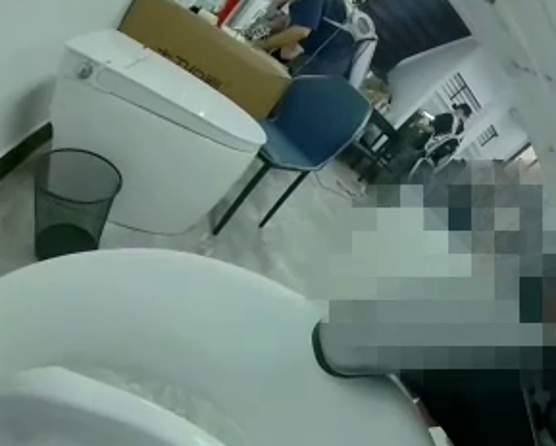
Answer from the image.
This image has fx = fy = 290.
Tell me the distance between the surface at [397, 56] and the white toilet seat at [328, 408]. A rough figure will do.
533 centimeters
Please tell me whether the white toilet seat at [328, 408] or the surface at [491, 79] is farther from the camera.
The surface at [491, 79]
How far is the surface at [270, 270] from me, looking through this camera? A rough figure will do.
135 centimeters
